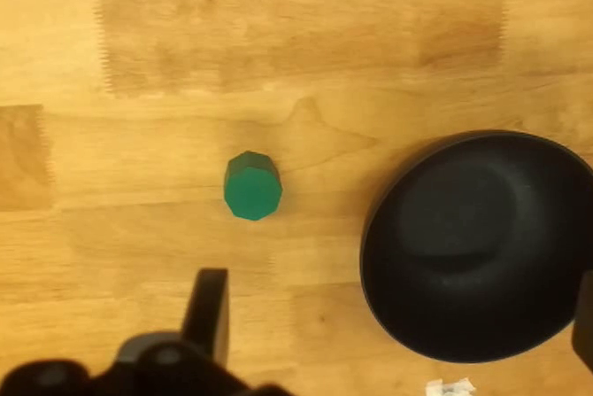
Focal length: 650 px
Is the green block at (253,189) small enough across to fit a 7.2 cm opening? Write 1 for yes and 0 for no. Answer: 1
